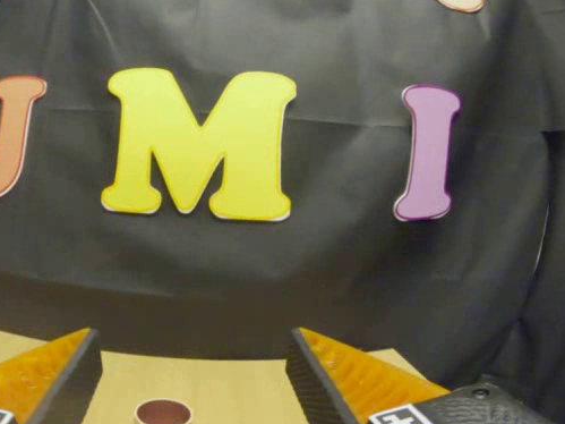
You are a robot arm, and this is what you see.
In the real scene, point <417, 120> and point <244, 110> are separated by 14.2 inches, point to point.
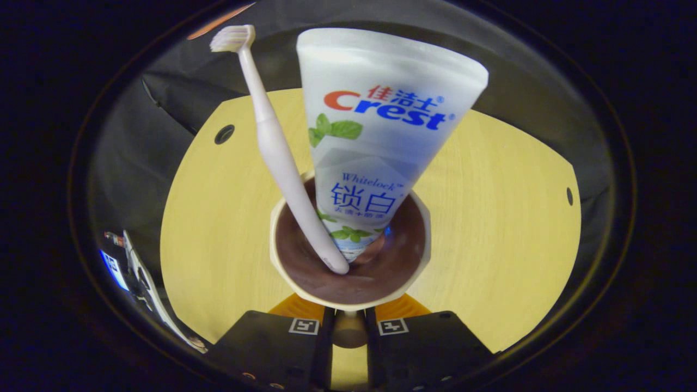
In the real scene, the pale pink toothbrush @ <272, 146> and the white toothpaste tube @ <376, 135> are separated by 1.5 inches, point to point.
